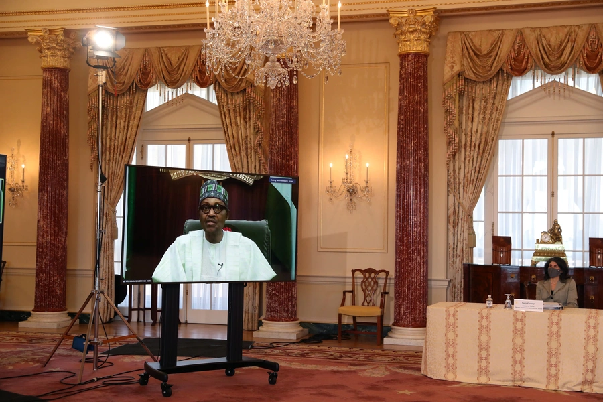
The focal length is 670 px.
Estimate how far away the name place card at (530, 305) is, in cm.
619.9
